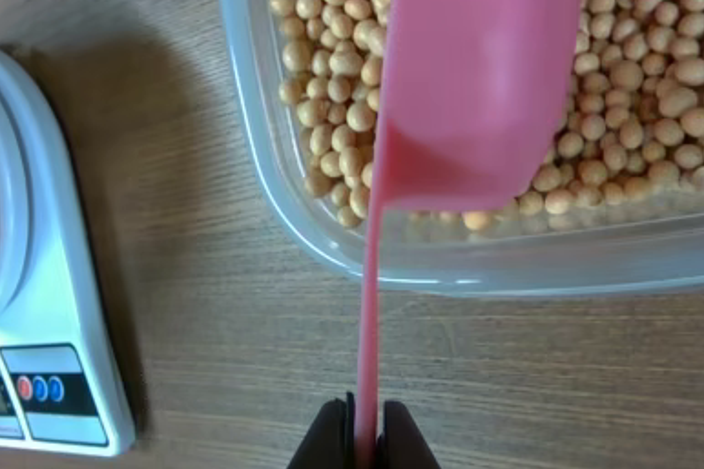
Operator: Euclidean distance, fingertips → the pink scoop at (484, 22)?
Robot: 7.3 cm
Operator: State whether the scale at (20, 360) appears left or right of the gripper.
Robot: left
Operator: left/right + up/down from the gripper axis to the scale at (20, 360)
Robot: left by 18.0 cm, then down by 12.5 cm
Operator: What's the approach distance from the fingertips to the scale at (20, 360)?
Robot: 17.2 cm
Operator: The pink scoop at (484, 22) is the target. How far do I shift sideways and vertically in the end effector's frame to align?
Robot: right by 2.1 cm, then up by 5.8 cm
